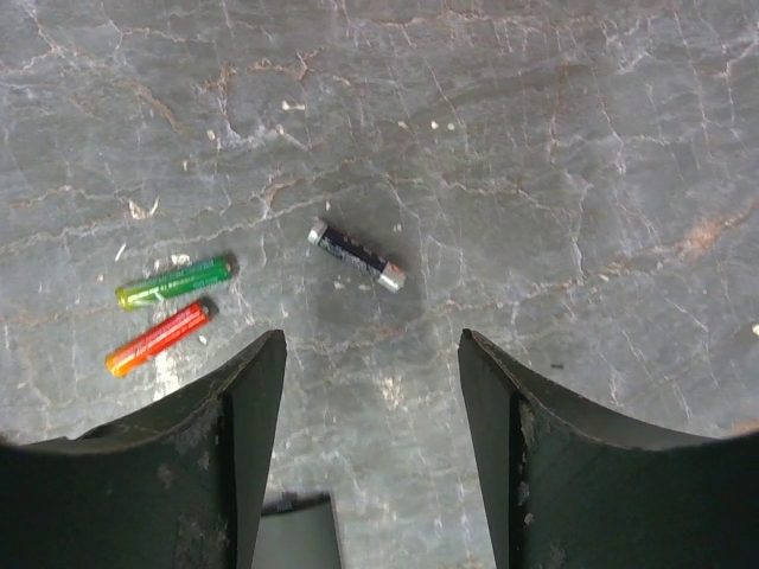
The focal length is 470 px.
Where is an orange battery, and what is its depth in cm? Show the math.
Position in the image: (146, 346)
Edge pixels: (109, 369), (208, 307)
Apparent span = sqrt((208 - 109)^2 + (369 - 307)^2) = 117 px
Real span ≈ 4.5 cm
Distance = focal length * real span / apparent span = 470 * 4.5 / 117 = 18.1 cm
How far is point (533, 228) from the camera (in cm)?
20.2
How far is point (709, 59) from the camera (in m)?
0.204
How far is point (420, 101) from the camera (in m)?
0.190
